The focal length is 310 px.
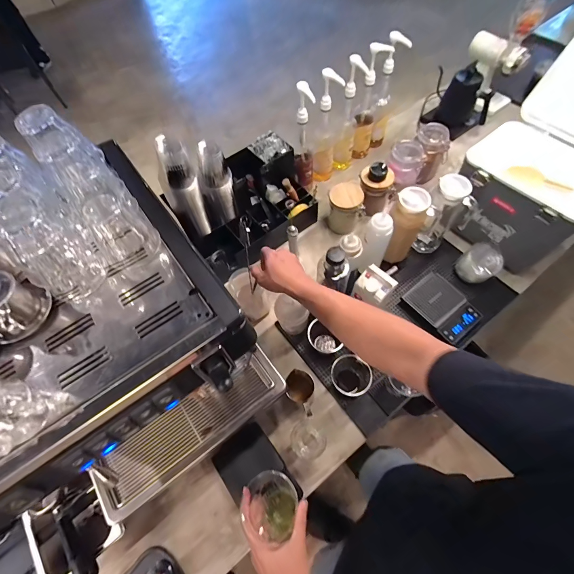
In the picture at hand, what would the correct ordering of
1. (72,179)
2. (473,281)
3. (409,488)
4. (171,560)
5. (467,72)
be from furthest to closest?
(467,72)
(473,281)
(171,560)
(409,488)
(72,179)

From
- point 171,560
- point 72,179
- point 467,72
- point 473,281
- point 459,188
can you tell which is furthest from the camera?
point 467,72

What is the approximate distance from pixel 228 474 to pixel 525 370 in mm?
1991

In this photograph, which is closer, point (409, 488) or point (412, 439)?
point (409, 488)

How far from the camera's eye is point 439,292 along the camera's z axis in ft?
2.844

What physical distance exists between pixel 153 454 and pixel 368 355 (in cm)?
47.3

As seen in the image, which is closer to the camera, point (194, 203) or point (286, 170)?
point (194, 203)

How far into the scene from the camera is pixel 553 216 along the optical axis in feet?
2.369

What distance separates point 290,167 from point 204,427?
2.468 ft

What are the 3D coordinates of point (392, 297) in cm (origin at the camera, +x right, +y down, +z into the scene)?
(31.5, 3.2, 91.3)

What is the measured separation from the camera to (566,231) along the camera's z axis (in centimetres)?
72.9

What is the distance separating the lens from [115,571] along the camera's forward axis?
660 mm

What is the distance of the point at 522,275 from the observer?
88.5 centimetres

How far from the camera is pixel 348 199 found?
0.937 m

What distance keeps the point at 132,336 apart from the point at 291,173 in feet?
2.454

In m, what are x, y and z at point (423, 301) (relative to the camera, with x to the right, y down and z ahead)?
(0.379, 0.041, 0.851)

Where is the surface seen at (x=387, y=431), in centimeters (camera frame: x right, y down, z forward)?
(45.1, 65.4, 138.3)

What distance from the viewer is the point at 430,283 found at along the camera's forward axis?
0.875 metres

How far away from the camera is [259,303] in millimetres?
863

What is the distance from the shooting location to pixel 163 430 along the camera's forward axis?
62.5cm

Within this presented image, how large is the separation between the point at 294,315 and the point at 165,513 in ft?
1.780

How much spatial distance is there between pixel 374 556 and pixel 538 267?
82.8cm

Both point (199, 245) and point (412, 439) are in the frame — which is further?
point (412, 439)
